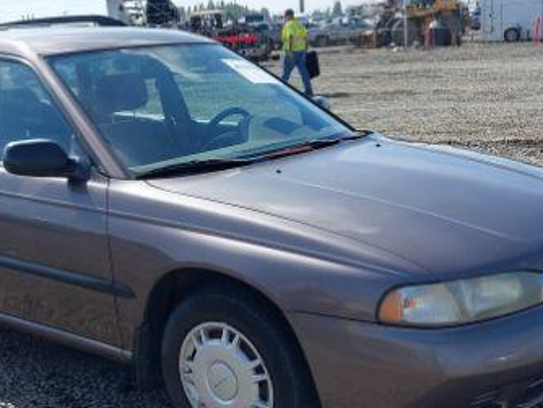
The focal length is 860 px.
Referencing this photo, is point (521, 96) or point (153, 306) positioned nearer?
point (153, 306)

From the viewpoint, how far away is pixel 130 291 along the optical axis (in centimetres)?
352

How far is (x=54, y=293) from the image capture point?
3.83m

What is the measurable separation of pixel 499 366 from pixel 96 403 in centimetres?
198

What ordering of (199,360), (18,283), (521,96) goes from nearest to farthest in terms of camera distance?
1. (199,360)
2. (18,283)
3. (521,96)

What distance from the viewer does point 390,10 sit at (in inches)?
1886

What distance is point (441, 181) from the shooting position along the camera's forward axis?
3617 millimetres

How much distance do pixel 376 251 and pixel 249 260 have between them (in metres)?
0.47

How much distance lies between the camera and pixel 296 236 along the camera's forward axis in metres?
3.07

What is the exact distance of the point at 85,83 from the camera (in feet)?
13.1

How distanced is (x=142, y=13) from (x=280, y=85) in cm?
3072

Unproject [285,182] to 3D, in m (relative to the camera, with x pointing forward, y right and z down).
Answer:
(3.48, 0.05, -0.08)

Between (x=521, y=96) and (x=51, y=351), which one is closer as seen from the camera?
(x=51, y=351)

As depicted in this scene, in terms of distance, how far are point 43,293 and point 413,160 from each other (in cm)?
180

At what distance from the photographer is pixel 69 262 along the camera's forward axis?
3721 mm

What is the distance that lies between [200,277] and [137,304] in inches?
12.9

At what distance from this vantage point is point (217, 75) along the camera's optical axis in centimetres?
469

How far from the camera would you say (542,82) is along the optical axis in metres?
18.8

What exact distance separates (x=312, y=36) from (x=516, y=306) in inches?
1883

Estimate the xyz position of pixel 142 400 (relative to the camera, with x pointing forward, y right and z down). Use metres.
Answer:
(4.02, -0.62, 0.94)

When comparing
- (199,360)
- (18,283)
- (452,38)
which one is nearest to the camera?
(199,360)

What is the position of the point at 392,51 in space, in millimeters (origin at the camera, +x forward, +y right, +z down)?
(39231, 5347, -6758)
